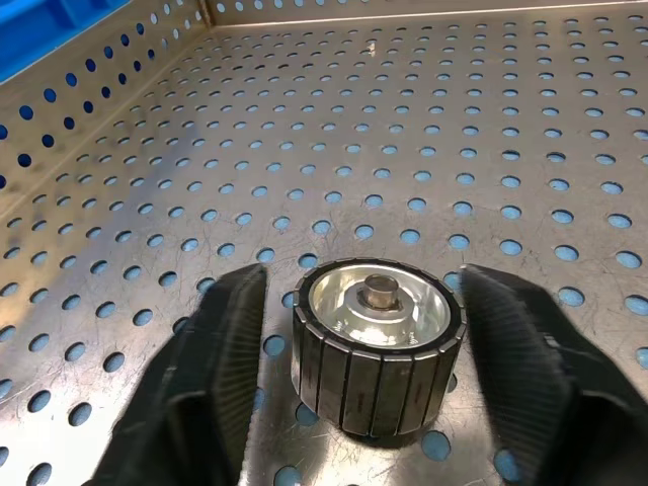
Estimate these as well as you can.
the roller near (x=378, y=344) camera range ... 8.0 cm
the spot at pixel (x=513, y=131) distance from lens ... 16.0 cm
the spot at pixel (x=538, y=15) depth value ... 21.9 cm
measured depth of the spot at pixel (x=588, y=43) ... 19.1 cm
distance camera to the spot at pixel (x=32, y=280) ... 14.5 cm
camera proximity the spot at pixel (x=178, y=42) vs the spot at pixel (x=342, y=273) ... the spot at pixel (x=342, y=273)
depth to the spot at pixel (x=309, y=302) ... 9.0 cm
